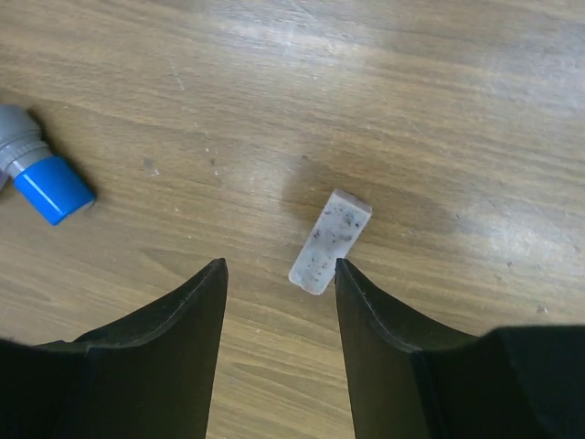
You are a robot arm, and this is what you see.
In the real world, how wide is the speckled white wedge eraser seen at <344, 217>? approximately 21 millimetres
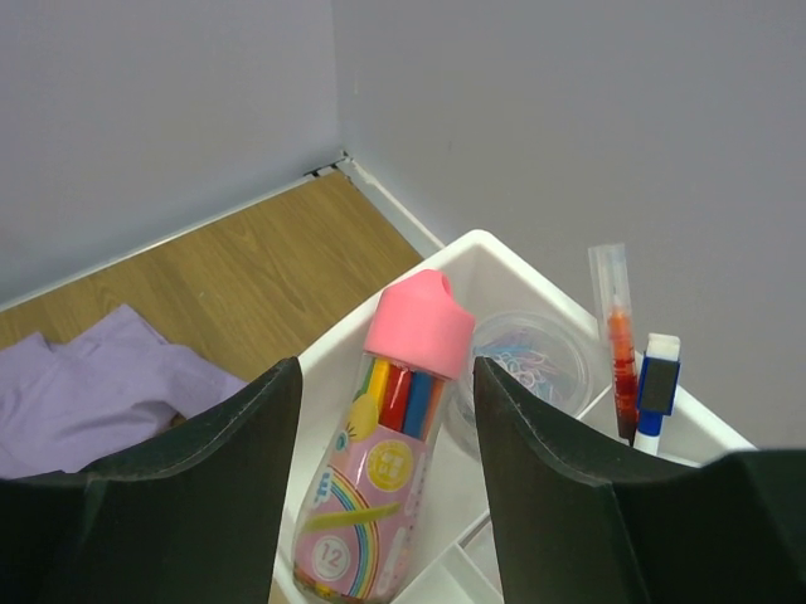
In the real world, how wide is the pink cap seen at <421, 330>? approximately 39 millimetres
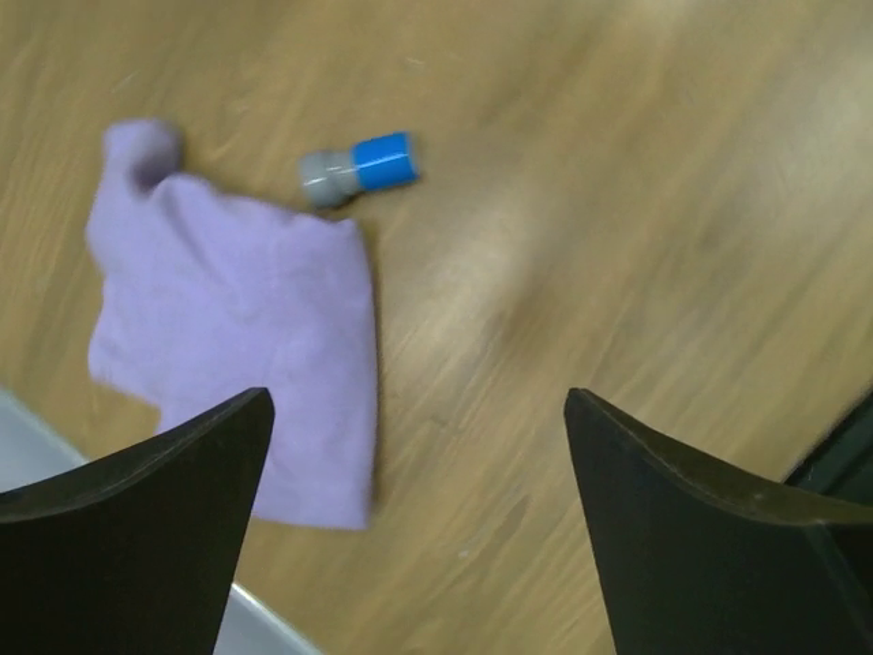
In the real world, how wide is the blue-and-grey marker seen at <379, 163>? approximately 24 millimetres
